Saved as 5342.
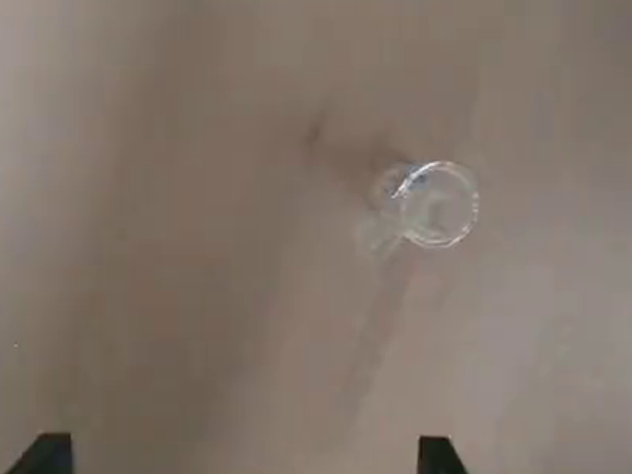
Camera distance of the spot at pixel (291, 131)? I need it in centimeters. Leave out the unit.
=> 39
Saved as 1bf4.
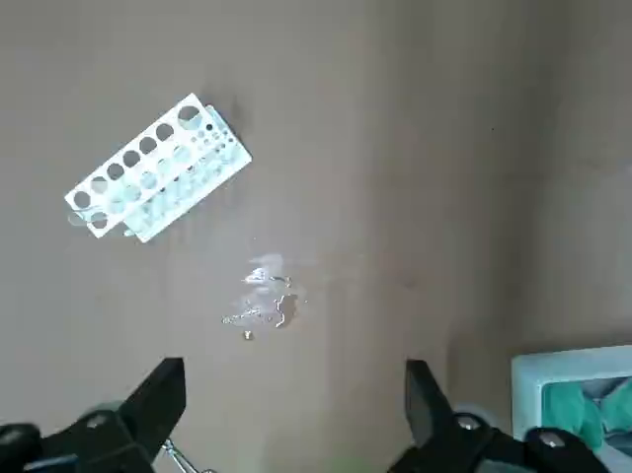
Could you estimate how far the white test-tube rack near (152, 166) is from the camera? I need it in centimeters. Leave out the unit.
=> 49
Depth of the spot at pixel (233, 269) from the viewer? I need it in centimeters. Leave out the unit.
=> 62
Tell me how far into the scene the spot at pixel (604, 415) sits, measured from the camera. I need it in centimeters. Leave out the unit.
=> 63
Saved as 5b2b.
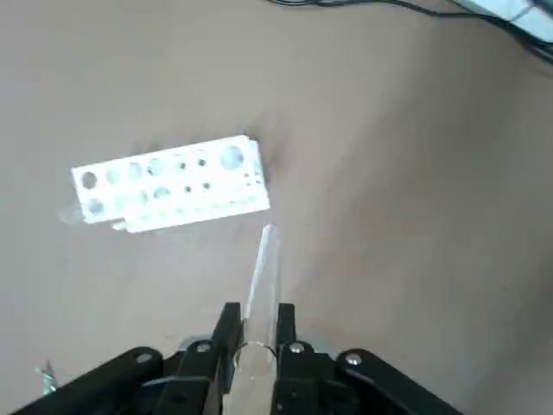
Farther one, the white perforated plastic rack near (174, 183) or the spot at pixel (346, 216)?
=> spot at pixel (346, 216)
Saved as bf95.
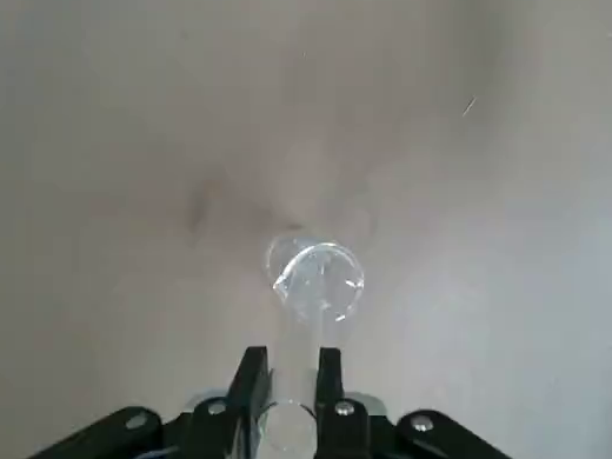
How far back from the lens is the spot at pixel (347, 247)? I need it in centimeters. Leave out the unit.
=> 32
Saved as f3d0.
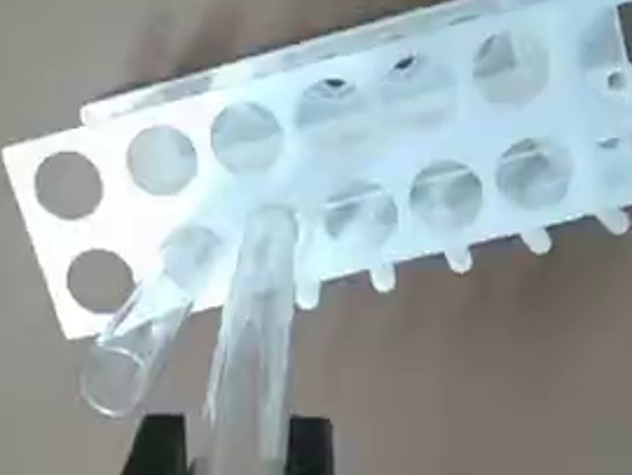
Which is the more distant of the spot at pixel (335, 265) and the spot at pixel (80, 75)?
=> spot at pixel (80, 75)
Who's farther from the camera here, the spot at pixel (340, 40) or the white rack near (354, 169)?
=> spot at pixel (340, 40)
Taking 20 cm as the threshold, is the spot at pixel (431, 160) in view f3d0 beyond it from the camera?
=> Yes.
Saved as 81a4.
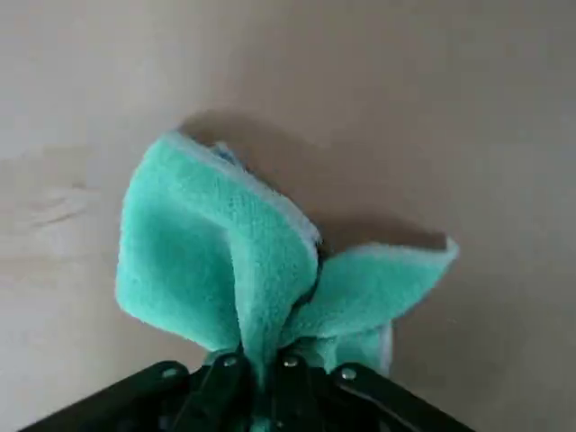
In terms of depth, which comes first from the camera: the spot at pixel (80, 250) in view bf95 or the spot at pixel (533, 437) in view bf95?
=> spot at pixel (80, 250) in view bf95
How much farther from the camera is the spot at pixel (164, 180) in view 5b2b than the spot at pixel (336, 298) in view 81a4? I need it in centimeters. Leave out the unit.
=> 27
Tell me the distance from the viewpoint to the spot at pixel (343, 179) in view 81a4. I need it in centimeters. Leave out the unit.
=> 14
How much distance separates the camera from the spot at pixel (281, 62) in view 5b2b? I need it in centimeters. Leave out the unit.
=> 46
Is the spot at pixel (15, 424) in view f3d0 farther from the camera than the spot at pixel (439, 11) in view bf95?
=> Yes.
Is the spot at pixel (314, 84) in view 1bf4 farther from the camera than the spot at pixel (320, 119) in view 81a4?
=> Yes.
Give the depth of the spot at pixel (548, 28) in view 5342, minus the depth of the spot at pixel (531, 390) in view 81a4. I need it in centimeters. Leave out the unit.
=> 23
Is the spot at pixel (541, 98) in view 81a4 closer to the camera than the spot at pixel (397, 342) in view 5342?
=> Yes.
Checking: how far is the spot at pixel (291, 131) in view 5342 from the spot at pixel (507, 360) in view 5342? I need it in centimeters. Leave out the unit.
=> 23
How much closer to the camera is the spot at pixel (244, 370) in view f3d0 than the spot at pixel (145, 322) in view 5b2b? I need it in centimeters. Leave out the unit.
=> 37
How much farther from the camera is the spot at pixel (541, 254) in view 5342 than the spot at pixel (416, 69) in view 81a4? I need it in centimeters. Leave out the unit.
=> 31
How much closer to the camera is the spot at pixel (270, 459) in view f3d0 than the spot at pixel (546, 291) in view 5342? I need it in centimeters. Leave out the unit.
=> 29
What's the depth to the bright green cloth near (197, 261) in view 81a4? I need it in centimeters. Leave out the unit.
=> 14
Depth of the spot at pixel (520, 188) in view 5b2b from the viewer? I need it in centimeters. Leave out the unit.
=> 46
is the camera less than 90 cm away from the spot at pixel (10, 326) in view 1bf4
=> Yes.
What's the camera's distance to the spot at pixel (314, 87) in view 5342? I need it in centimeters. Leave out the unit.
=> 39
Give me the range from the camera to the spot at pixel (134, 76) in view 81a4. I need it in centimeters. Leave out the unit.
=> 14
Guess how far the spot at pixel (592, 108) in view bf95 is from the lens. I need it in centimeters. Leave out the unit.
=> 36
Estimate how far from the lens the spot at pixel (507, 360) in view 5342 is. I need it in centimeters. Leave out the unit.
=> 44
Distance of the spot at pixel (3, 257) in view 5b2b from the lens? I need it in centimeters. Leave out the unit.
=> 54
